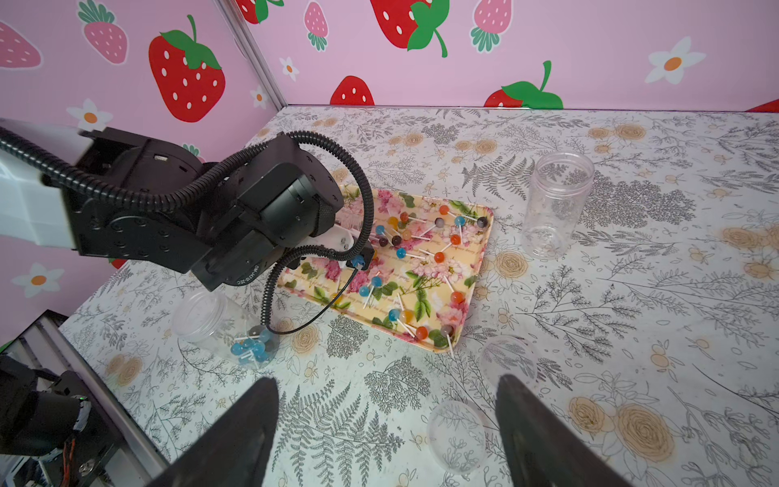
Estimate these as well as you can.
**Question:** Quick one: left or right to back the gripper off from the grey fern-print table cover at pixel (645, 320)?
**Answer:** left

**Question:** Would moving the gripper to the right take it toward the yellow flowered tray at pixel (412, 278)? (Y/N)
**Answer:** Y

**Question:** Moving left or right — which one takes the gripper away from the jar at pixel (561, 179)?
**Answer:** left

